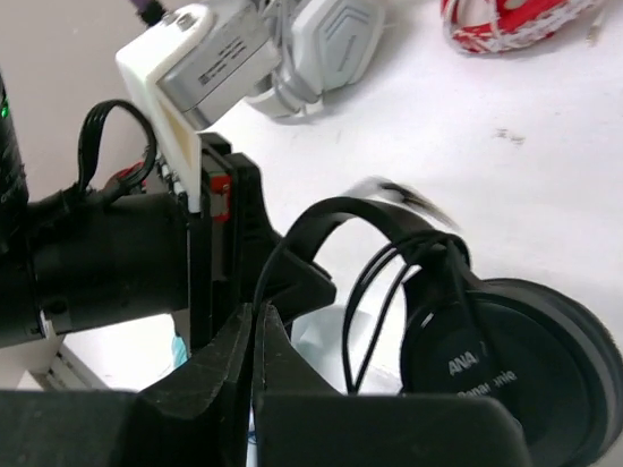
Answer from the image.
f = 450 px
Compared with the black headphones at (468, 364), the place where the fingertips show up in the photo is higher.
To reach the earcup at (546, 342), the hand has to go right.
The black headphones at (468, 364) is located 7.3 cm from the end effector's fingertips.
